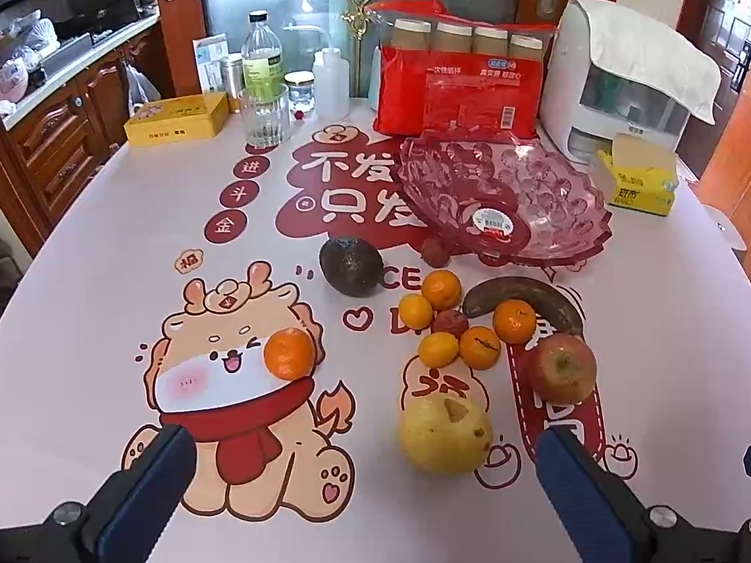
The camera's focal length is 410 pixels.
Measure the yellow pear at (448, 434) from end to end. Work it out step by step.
Real size: about 6.9 cm
Endpoints: (398, 434), (492, 434)
Apparent size = 492 - 398 = 94 px
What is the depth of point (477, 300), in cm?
39.0
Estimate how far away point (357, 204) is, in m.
0.509
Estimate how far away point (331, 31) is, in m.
0.631
